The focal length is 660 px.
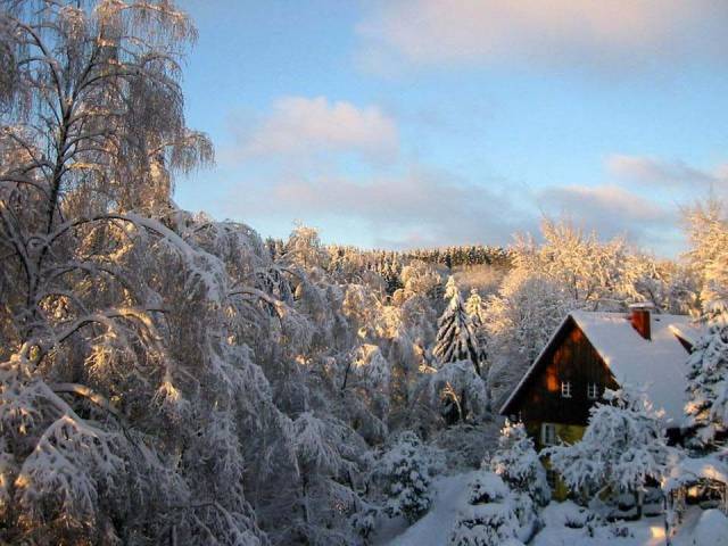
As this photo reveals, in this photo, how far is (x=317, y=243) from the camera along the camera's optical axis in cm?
2423

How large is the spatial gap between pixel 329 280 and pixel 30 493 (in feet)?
60.6

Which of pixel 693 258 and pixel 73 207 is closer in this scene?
pixel 73 207

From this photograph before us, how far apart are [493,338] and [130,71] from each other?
112ft

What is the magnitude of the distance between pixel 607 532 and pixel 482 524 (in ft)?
13.3

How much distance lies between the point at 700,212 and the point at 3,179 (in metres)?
35.2

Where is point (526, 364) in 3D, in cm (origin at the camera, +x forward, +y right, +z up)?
(3809, 938, -530)

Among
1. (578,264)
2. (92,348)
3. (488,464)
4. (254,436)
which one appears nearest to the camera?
(92,348)

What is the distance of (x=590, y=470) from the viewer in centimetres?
2134

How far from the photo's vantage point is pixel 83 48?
872 cm

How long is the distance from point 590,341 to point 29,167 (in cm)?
2242

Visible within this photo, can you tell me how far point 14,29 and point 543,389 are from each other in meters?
24.5

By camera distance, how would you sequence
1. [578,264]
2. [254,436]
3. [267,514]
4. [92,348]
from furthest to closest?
[578,264] → [267,514] → [254,436] → [92,348]

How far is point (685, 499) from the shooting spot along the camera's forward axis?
2131cm

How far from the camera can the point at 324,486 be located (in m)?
17.8

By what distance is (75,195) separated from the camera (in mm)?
9203

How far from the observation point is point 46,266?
8.73 metres

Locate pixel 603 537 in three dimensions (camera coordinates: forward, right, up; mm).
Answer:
(20562, 7479, -8261)

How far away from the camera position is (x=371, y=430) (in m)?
26.0

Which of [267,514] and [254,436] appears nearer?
[254,436]

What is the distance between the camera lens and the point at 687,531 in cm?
1958

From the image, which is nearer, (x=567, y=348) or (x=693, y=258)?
(x=567, y=348)

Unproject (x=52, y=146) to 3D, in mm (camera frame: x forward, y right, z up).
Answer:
(8789, -4154, 1693)
